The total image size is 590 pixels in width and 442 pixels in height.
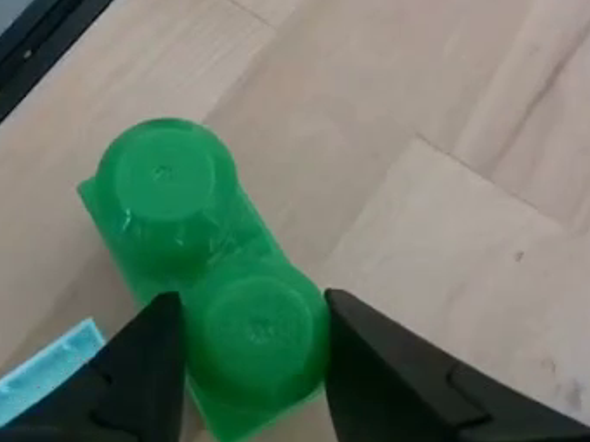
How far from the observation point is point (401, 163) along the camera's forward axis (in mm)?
150

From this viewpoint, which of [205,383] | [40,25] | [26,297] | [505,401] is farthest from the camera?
[40,25]

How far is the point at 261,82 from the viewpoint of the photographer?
15.2cm

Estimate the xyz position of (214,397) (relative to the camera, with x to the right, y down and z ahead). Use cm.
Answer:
(-1.4, 3.1, 9.6)

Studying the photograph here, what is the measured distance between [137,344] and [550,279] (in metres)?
0.11

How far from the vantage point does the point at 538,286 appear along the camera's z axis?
0.14 meters

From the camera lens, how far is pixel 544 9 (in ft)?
0.55

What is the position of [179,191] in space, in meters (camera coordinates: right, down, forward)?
(-0.021, -0.005, 0.098)

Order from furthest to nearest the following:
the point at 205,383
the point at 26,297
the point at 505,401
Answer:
the point at 26,297 → the point at 205,383 → the point at 505,401

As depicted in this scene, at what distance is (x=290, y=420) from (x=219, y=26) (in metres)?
0.10

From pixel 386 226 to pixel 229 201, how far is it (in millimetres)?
54

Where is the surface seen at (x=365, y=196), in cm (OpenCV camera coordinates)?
(1.7, -0.6, 14.6)

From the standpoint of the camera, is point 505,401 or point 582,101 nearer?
point 505,401

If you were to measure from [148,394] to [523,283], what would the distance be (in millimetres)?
107

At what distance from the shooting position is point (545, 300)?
14.3cm

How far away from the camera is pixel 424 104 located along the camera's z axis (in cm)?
15.5

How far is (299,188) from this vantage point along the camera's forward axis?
145mm

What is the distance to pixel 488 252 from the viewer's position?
0.14 meters

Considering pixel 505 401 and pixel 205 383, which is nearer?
pixel 505 401

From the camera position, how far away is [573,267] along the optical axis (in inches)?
5.77

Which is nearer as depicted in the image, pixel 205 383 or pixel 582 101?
pixel 205 383

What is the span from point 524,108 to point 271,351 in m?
0.10

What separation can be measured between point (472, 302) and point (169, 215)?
0.08m
